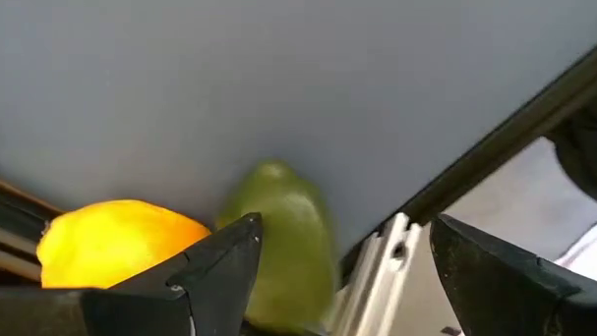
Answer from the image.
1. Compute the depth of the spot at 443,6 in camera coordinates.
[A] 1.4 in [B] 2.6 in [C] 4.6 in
[C]
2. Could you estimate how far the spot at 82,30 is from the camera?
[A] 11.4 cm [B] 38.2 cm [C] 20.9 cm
[A]
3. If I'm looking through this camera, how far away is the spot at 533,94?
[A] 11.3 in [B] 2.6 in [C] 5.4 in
[C]
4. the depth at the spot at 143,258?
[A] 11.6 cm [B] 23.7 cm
[A]
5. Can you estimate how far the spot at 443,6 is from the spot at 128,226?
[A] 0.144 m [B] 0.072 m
[A]
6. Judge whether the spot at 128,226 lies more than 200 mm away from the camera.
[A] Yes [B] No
[B]
